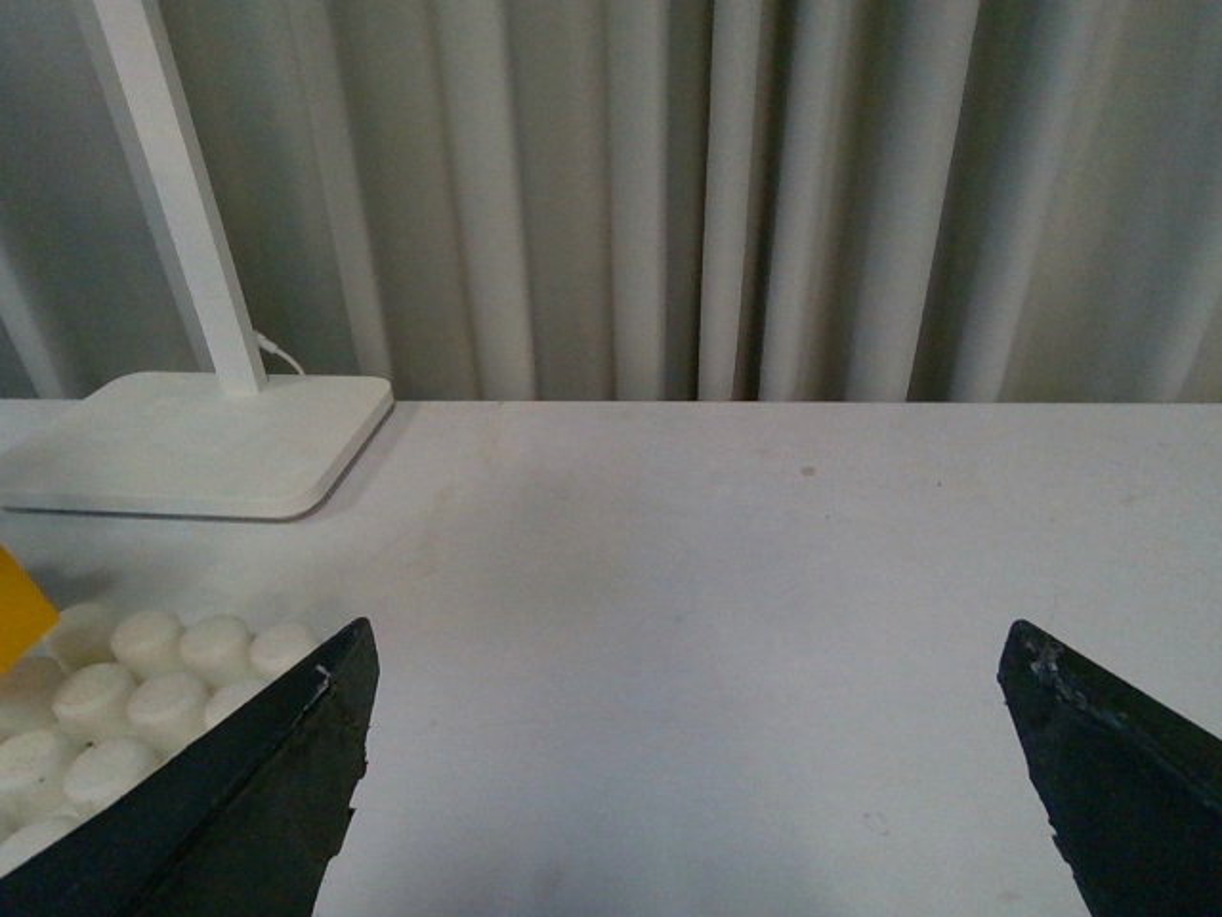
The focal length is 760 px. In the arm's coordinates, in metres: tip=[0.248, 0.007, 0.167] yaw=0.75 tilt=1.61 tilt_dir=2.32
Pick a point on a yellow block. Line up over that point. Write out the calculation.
Yellow block: pixel (27, 616)
Spot straight below the gripper: below the image
Gap right in the image ≈ -0.211 m
Gap up in the image ≈ 0.126 m
Image right, in the arm's axes = (cos(yaw), sin(yaw)) = (cos(0.75), sin(0.75)) = (0.732, 0.682)
Image up, in the arm's axes = (-sin(yaw), cos(yaw)) = (-0.682, 0.732)
Move = gap right · image right + gap up · image up = -0.211 · (0.732, 0.682) + 0.126 · (-0.682, 0.732) = (-0.240, -0.052) m
Goal = tip + move = (0.248, 0.007) + (-0.240, -0.052) = (0.008, -0.045) m
Distance to move = √((-0.240)² + (-0.052)²) = 0.246 m
Already lined up (within 0.02 m)? 0.246 ≥ 0.02, so no
